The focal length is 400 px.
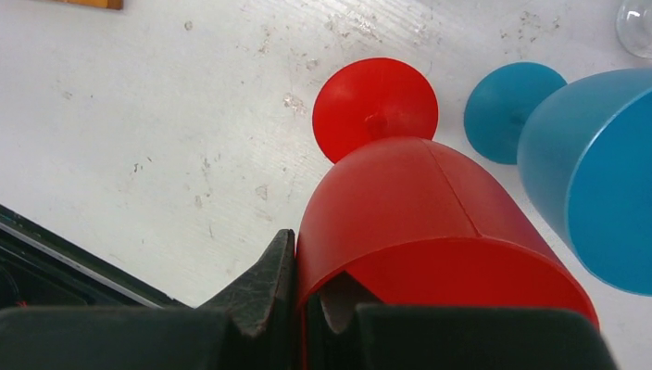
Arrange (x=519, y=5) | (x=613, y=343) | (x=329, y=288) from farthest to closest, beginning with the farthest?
(x=613, y=343) → (x=519, y=5) → (x=329, y=288)

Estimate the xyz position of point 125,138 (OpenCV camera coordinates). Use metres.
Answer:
(-0.173, -0.040, 0.337)

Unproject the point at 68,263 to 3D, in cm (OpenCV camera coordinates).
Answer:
(-25.8, 7.9, 38.6)

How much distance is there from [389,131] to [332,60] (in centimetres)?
9.2

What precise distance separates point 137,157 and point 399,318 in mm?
354

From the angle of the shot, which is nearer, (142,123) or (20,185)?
(142,123)

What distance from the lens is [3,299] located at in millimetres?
367

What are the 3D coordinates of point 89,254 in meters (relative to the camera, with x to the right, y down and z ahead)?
(-0.233, 0.068, 0.382)

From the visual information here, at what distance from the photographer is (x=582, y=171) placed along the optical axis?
0.149 m

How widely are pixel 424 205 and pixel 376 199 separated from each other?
0.013 m

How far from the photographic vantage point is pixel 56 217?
1.215ft

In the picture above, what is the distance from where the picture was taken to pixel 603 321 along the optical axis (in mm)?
349

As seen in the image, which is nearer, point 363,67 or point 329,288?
point 329,288

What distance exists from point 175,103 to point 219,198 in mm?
88

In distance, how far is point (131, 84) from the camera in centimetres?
32.1

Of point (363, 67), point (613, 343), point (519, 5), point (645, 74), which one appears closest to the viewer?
point (645, 74)

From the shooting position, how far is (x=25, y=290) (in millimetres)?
388

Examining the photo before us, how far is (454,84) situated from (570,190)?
16.7 centimetres

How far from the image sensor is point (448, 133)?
12.21 inches

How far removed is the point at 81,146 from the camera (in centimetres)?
34.4

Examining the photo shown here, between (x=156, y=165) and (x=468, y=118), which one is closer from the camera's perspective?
(x=468, y=118)

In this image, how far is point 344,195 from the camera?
0.380ft

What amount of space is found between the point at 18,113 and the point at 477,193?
1.294 feet
